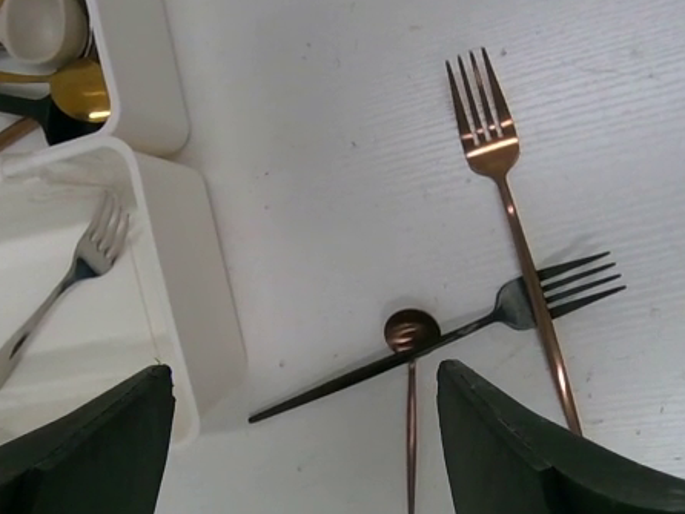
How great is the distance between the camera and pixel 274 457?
352mm

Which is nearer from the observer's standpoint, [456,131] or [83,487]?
[83,487]

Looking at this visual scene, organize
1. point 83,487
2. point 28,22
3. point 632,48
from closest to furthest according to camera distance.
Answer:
point 83,487 < point 632,48 < point 28,22

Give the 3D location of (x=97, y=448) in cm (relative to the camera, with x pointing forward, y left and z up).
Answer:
(9.7, 4.0, -3.2)

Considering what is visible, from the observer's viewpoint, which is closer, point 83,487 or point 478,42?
point 83,487

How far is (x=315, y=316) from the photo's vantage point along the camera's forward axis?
1.119 feet

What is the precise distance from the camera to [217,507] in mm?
364

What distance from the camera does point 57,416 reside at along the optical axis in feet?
1.25

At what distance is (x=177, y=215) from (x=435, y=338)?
14.5 centimetres

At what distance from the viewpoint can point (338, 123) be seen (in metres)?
0.33

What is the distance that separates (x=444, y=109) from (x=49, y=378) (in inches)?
11.51

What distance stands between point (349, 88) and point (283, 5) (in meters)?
0.06

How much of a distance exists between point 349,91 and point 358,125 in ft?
0.06

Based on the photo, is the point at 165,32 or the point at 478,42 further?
the point at 165,32

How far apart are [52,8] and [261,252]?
17.4 cm

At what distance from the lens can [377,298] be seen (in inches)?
13.08

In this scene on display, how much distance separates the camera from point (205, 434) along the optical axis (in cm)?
36.2

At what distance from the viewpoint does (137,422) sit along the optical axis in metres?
0.12

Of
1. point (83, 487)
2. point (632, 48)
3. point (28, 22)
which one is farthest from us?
point (28, 22)

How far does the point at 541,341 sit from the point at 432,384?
61mm

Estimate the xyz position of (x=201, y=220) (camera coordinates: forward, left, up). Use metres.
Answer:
(0.325, 0.075, 0.019)

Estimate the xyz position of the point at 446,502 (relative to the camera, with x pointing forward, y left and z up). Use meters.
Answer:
(0.330, -0.058, -0.137)

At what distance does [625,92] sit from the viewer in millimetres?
297
